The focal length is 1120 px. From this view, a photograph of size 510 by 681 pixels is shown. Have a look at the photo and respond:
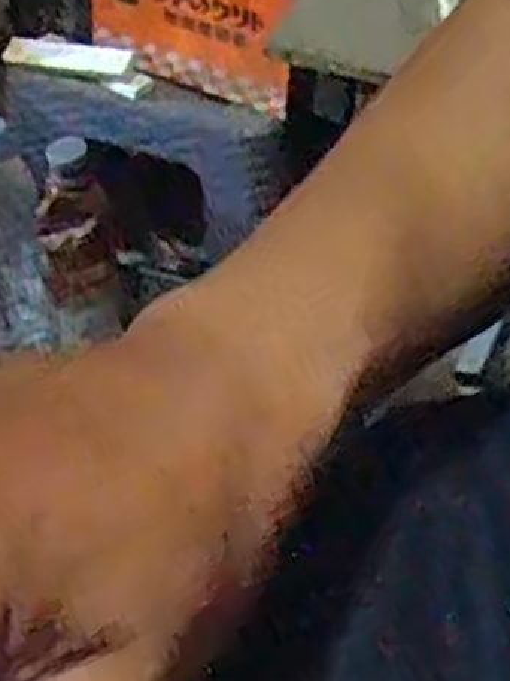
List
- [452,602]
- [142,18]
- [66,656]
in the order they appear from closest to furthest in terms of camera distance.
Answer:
1. [66,656]
2. [452,602]
3. [142,18]

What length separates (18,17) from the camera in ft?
3.45

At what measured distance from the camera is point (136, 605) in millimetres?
204

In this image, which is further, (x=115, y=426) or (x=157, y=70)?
(x=157, y=70)

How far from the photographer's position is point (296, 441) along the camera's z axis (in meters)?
0.24

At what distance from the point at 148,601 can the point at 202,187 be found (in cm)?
72.9

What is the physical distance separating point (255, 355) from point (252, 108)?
663mm

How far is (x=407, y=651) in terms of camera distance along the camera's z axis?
298 millimetres

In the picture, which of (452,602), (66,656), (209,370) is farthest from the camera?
(452,602)

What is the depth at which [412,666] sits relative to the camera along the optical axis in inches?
11.72

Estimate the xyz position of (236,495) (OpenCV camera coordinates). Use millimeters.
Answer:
(-4, 30, 224)

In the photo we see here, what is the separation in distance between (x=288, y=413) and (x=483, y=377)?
0.11 m

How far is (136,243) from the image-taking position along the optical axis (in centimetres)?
92.1

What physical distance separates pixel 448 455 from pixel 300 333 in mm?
84

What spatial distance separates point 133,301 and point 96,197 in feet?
0.35

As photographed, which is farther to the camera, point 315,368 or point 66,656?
point 315,368

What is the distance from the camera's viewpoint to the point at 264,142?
0.90m

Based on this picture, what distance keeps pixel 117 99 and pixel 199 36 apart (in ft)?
0.28

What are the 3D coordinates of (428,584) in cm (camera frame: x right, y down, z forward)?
(4.7, 6.6, 30.7)

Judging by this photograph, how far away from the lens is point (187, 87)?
88.7 centimetres

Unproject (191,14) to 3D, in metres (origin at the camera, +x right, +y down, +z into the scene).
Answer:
(-0.049, -0.251, 0.848)

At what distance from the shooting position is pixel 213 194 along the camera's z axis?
0.92m
